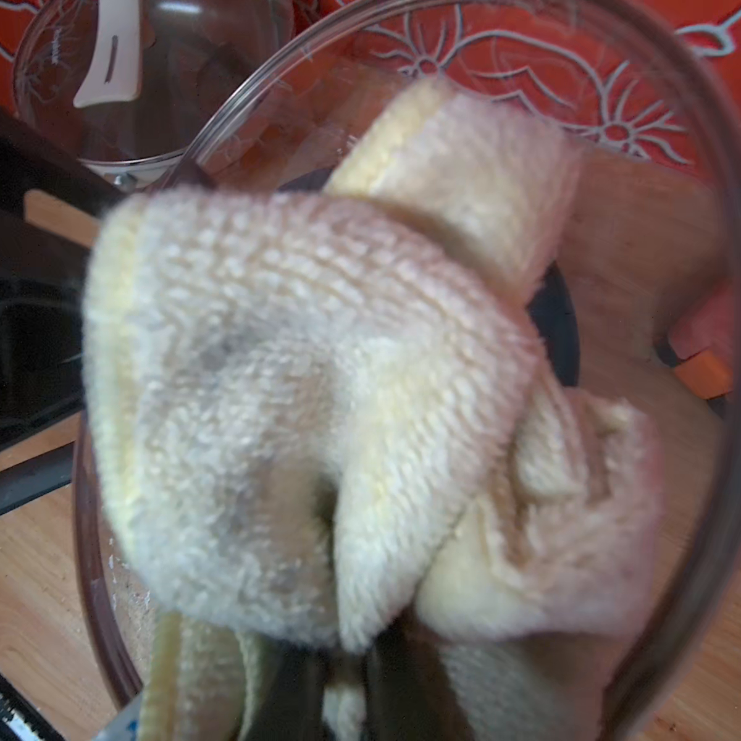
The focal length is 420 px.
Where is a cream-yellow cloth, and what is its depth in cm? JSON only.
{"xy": [401, 487], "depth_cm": 6.2}
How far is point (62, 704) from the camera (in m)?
0.345
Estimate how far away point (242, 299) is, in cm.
5.5
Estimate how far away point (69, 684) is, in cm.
34.9
